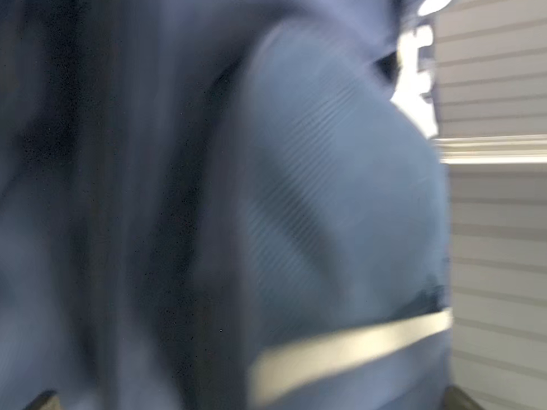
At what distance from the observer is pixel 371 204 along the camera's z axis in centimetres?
14.5

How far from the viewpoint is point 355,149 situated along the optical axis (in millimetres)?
138

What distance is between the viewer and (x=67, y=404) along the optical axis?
0.145 m

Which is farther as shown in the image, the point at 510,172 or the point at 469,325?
the point at 510,172

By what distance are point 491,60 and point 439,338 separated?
59.1 centimetres

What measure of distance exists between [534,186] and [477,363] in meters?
0.338

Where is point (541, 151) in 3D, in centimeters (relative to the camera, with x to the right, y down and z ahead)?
(52.2, -10.0, 77.4)

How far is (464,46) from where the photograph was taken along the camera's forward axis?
2.023ft

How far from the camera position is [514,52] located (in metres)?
0.606

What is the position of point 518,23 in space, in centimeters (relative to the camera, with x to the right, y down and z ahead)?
(34.8, -24.4, 55.7)

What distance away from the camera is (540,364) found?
0.678 meters

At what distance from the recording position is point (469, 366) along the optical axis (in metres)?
0.726

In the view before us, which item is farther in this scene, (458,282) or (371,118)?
(458,282)

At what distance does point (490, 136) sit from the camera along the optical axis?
809 millimetres

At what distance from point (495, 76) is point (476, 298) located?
0.384 metres

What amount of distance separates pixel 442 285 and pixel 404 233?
43 mm

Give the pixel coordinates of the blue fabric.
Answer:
(321, 185)
